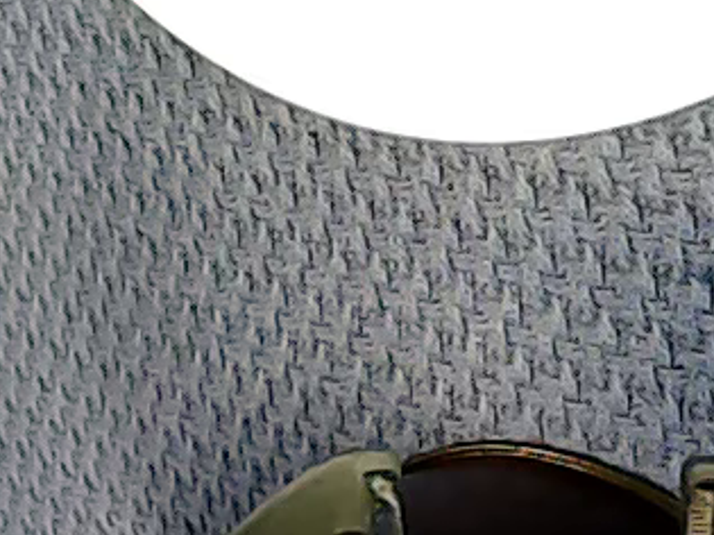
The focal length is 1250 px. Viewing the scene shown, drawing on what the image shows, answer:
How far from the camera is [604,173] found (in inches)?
7.65

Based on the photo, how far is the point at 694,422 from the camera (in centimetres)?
19.6

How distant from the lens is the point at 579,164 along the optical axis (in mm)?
197

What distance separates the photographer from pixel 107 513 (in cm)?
29.2
